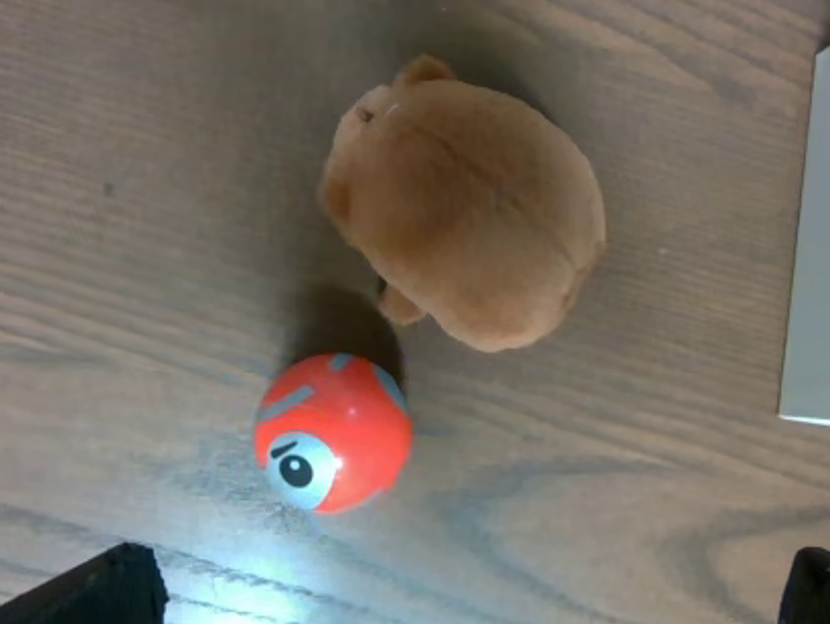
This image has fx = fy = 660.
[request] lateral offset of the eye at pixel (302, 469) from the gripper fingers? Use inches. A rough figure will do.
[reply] 2 inches left.
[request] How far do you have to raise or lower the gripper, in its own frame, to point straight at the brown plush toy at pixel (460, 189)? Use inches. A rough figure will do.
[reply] 1 inch up.
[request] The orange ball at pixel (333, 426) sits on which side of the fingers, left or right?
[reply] Left.
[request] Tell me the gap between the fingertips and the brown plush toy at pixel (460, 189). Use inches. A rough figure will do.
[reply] 6 inches.
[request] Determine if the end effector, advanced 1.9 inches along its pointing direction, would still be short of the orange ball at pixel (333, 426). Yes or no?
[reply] Yes.
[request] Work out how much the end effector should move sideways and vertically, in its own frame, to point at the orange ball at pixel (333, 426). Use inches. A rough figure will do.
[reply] Shift 2 inches left and 2 inches down.
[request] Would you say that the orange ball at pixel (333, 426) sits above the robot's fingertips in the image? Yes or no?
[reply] Yes.
